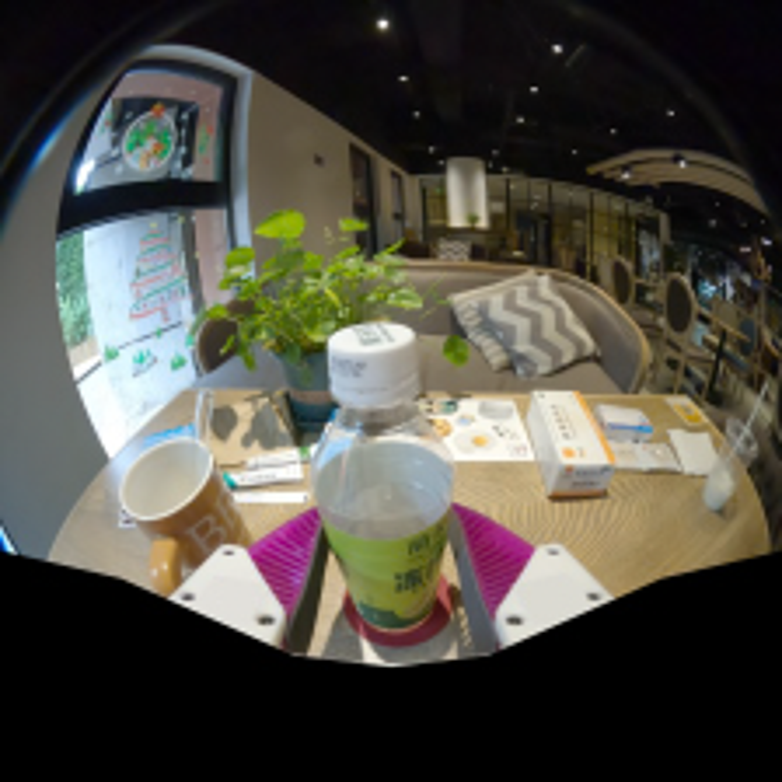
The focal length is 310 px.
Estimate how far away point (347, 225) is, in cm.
42.0
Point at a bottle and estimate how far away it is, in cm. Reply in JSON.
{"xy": [382, 476], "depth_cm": 9.6}
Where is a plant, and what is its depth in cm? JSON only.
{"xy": [298, 298], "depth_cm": 33.2}
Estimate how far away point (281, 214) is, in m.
0.280
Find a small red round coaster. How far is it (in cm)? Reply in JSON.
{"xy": [441, 616], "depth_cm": 19.0}
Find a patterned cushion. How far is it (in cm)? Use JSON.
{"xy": [542, 336], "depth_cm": 103.9}
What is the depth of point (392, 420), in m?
0.096
